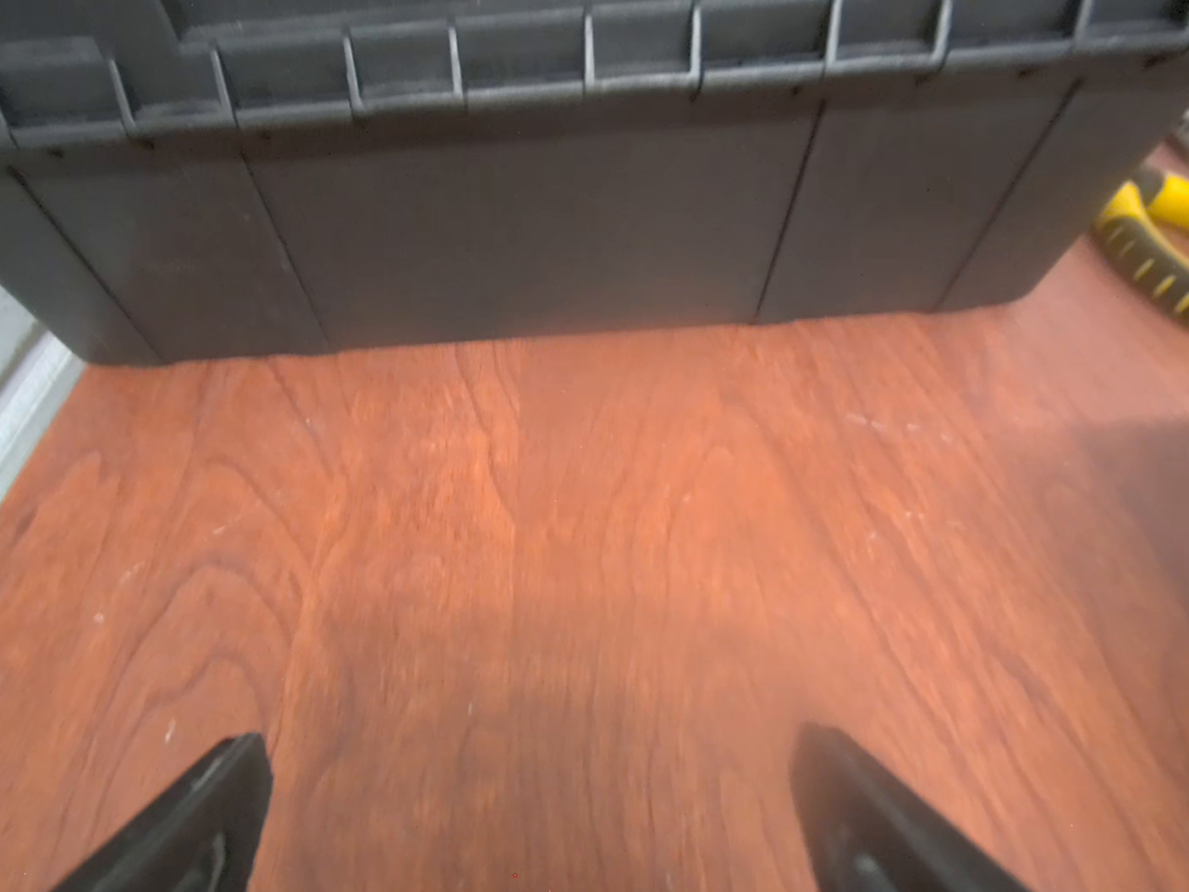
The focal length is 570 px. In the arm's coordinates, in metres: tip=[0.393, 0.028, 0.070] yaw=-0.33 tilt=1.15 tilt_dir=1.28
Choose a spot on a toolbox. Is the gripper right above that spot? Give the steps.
Toolbox: pixel (256, 129)
Going straight down, the gripper lands at: (553, 808)
Gap right in the image ~ -0.068 m
Gap up in the image ~ 0.129 m
Image right, in the arm's axes = (cos(yaw), sin(yaw)) = (cos(-0.33), sin(-0.33)) = (0.946, -0.324)
Image up, in the arm's axes = (-sin(yaw), cos(yaw)) = (0.324, 0.946)
Move = gap right * image right + gap up * image up = -0.068 * (0.946, -0.324) + 0.129 * (0.324, 0.946) = (-0.023, 0.144) m
New position = tip + move = (0.393, 0.028) + (-0.023, 0.144) = (0.370, 0.172) m
Distance to move = sqrt((-0.023)**2 + 0.144**2) = 0.146 m
Lined up (within 0.02 m)? 0.146 >= 0.02, so no
